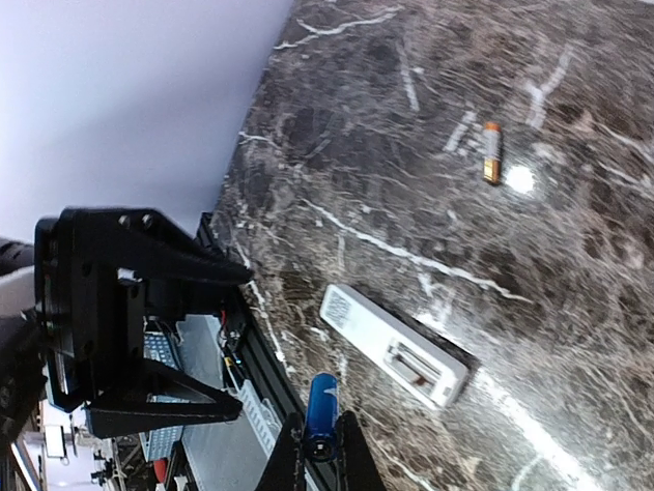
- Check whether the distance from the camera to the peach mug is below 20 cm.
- I don't see a peach mug.
- how far away is the point at (88, 283) from the camera in this shot
- From the look of it, the point at (88, 283) is 14.1 cm from the camera.
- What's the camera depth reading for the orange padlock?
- I can't answer that: there isn't an orange padlock in the photo.
- Does this frame include the blue battery?
- yes
- Find a remote control. Give the pixel, then the depth in centimetres.
- (391, 344), 26.3 cm
